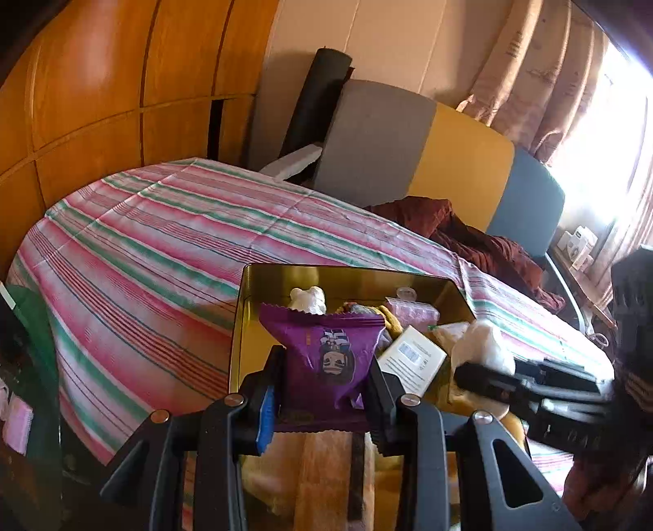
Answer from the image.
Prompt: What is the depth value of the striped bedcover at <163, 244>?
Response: 32.0 cm.

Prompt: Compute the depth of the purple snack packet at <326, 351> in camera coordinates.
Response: 9.8 cm.

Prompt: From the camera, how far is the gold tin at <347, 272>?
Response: 28.9 cm.

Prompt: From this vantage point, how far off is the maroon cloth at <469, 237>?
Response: 57.7 cm.

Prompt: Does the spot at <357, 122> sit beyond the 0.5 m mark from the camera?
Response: Yes.

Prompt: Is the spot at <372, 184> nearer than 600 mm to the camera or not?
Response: No.

